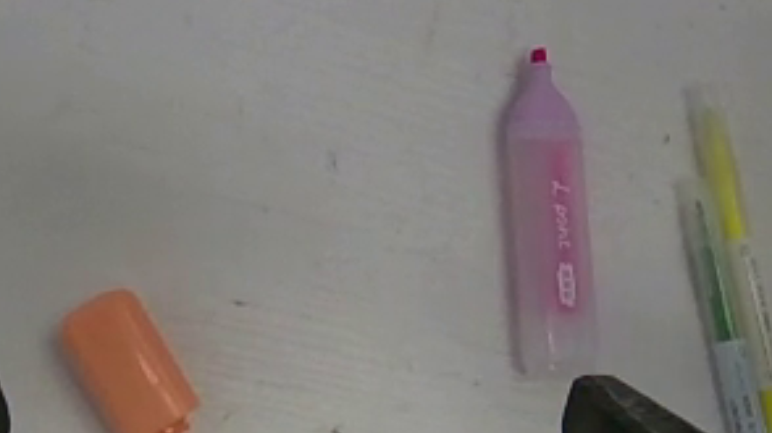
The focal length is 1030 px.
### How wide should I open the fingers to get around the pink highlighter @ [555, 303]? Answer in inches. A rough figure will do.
1 inch

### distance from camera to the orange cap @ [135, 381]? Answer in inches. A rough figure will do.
11 inches

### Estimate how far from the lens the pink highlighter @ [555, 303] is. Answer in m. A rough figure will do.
0.31 metres

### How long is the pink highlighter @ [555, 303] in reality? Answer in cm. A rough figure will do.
10 centimetres

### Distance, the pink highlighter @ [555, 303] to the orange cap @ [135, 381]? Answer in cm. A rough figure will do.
12 centimetres

